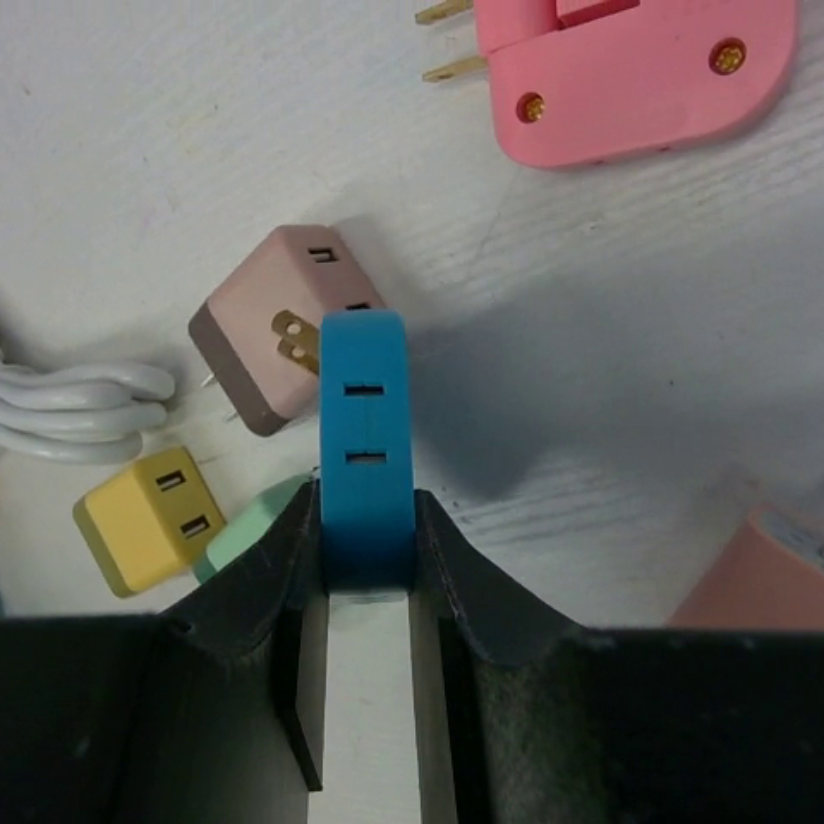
> Would the camera flash's light be weaker by the time it reached the pink adapter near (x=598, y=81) than at the yellow plug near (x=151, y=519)?
no
> With x increasing rightward, is the step dx from the yellow plug to the image centre positive?
yes
> If a fog effect that thickens with distance were added to this image, which of the yellow plug or the pink adapter would look more washed out?
the yellow plug
> If this photo were printed on clear film and viewed from the back, would the yellow plug be on the right or left of the pink adapter?
right
> Does dragging the pink adapter leftward take it away from the middle of the image?
no
> A curtain is lowered over the photo from its top edge. Which of the yellow plug or the pink adapter gets covered first?
the pink adapter
